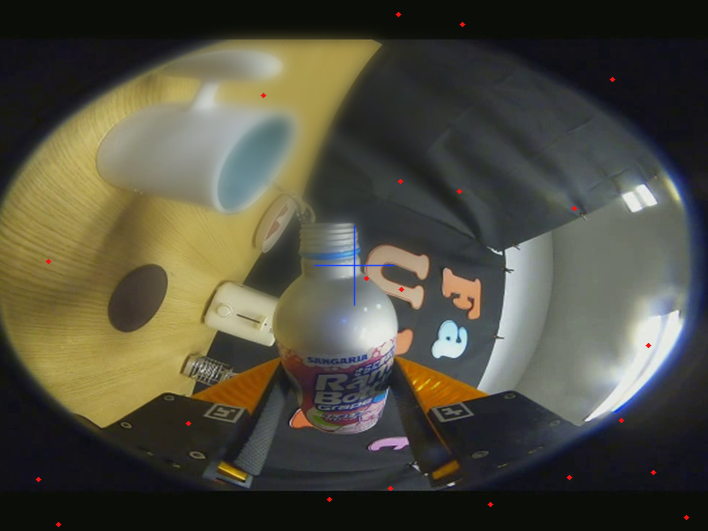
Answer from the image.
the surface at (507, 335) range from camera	1.455m.
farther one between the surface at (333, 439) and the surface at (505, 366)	The surface at (505, 366).
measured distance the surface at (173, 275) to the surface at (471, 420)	0.372m.
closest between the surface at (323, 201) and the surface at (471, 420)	The surface at (471, 420).
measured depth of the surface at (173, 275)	0.275m.
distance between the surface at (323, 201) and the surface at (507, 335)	1.616m.
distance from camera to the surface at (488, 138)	0.647m.
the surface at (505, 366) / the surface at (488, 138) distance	1.748m.
